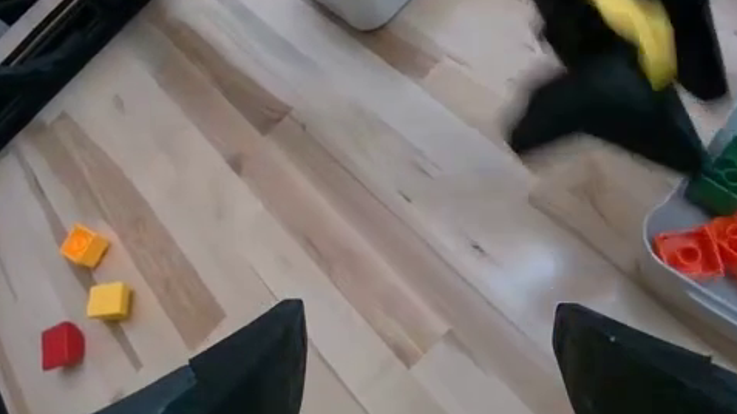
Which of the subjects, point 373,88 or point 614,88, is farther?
point 373,88

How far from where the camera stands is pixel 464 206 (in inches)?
15.79

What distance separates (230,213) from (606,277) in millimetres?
330

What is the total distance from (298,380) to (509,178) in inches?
12.91

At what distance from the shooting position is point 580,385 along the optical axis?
91 millimetres

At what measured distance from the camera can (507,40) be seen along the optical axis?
44.5cm

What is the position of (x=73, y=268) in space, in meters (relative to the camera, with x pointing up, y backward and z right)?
(-0.064, -0.524, -0.305)

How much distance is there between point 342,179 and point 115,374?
27.4 cm

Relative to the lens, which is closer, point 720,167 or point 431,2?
point 720,167

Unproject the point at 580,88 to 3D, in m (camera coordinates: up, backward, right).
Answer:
(0.042, -0.176, 0.075)

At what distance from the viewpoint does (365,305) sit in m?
0.398

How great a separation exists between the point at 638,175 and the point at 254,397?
1.191 ft

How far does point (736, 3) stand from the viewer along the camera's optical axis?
0.384 m

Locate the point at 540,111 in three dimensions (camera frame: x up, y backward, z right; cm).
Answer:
(3.6, -19.0, 6.5)

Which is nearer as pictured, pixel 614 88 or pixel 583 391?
pixel 583 391

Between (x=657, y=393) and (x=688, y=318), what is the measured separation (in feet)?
0.992

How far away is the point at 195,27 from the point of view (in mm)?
601

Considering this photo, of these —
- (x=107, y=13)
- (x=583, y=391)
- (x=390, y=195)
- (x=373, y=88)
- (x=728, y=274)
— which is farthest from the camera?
(x=107, y=13)

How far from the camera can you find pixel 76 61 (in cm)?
64.1

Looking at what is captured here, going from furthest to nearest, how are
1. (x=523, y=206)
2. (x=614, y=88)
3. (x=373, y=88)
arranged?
(x=373, y=88) > (x=523, y=206) > (x=614, y=88)

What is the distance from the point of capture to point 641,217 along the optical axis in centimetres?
35.0

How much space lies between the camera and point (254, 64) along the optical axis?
545mm
